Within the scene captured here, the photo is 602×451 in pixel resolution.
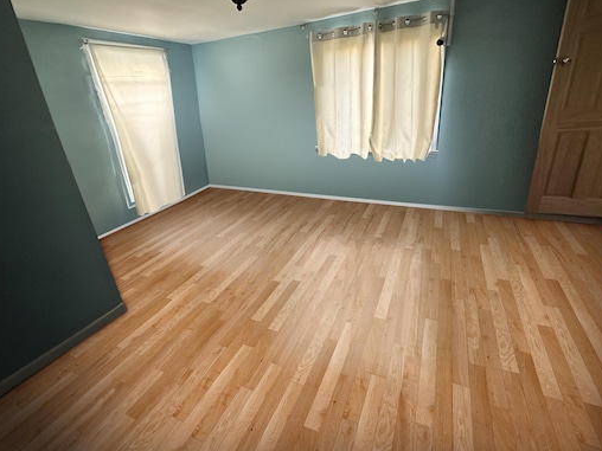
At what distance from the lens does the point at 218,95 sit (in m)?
3.92

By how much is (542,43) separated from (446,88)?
30.5 inches

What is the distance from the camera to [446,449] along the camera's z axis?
1.25 meters

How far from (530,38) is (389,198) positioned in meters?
1.94

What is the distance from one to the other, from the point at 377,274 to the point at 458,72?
213 cm

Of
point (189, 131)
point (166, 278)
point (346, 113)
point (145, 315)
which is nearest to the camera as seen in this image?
point (145, 315)

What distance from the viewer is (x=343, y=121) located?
129 inches

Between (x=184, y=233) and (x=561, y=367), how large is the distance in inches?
124

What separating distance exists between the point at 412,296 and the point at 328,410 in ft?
3.31

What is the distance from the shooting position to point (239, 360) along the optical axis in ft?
5.52

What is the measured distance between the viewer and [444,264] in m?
2.40

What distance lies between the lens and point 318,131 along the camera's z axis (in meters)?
3.44

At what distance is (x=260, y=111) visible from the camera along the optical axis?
12.4 ft

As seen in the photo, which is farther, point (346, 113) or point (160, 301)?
point (346, 113)

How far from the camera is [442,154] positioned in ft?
10.1

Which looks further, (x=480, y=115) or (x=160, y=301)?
(x=480, y=115)

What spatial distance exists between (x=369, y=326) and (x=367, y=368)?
0.30 meters

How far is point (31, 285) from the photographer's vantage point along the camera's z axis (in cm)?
159

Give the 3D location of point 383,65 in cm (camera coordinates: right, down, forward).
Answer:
(84, -165, 285)

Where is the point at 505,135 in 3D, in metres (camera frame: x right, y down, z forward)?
(1.99, -0.89, 2.79)

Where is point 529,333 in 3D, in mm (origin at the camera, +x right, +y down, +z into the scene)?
(1314, 611, 1740)

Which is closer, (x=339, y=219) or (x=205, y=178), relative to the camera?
(x=339, y=219)

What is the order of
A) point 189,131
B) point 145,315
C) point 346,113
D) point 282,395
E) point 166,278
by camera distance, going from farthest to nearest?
point 189,131 > point 346,113 > point 166,278 > point 145,315 > point 282,395
